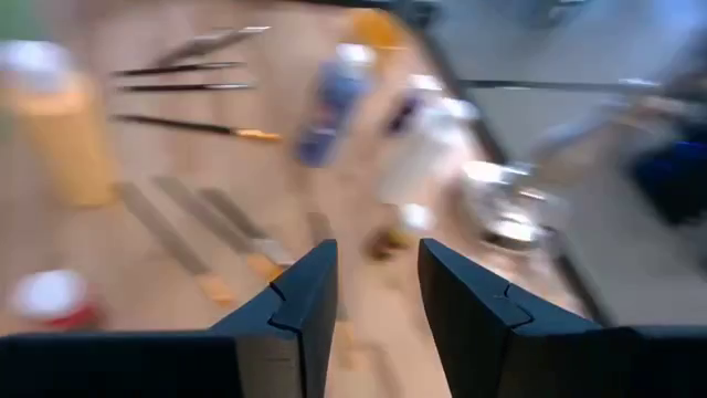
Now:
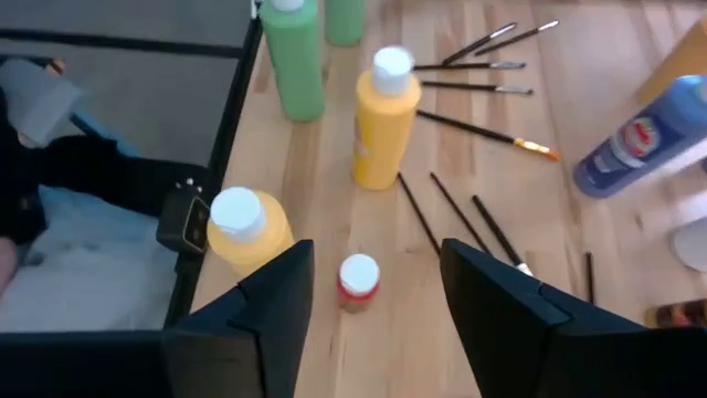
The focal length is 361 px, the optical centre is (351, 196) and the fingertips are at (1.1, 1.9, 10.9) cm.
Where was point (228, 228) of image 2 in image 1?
out of view
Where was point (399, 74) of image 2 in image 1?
[47, 71]
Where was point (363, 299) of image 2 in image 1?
[66, 320]
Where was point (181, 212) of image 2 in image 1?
out of view
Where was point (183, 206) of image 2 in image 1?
out of view
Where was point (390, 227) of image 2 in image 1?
[119, 241]
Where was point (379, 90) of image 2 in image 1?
[26, 89]
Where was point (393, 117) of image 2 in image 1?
[59, 118]
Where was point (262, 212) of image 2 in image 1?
out of view
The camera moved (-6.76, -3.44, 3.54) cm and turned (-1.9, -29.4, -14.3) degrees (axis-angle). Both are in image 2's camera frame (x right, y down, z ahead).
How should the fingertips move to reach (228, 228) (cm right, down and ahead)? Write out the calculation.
In image 1: out of view, so can't triangulate
Estimated depth ≈ 19.9 cm
Right of the camera = (x − centre x) × depth / focal length = (228 − 351) × 19.9 / 361 = -6.8 cm
Down from the camera = (y − centre y) × depth / focal length = (228 − 196) × 19.9 / 361 = 1.8 cm
Offset = (right, down, depth) − fingertips = (-6.8, 1.8, 19.9) − (1.1, 1.9, 10.9) = (-7.9, -0.1, 9.0) cm
Is that point where the fingertips would close? no
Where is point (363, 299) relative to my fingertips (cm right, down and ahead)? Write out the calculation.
In image 1: (66, 320)
Lens distortion: small
With the camera's turn undone = (66, 320) rotated by (1.9, 29.4, 14.3) degrees = (280, 244)
Shift in x = 280 − 363 = -83 px
Pixels from centre = 280 − 351 = -71 px
Depth = (focal length × move right − pixels from centre × move ahead) / shift = (361 × (-6.76) − (-71) × 3.54) / (-83) = (-2440.36 − (-251.34)) / (-83) = -2189.02 / (-83) = 26.4 cm
Right of the camera = (x − centre x) × depth / focal length = (363 − 351) × 26.4 / 361 = 0.9 cm
Down from the camera = (y − centre y) × depth / focal length = (299 − 196) × 26.4 / 361 = 7.5 cm
Offset = (right, down, depth) − fingertips = (0.9, 7.5, 26.4) − (1.1, 1.9, 10.9) = (-0.2, 5.6, 15.5) cm
Is that point where the fingertips would close? no
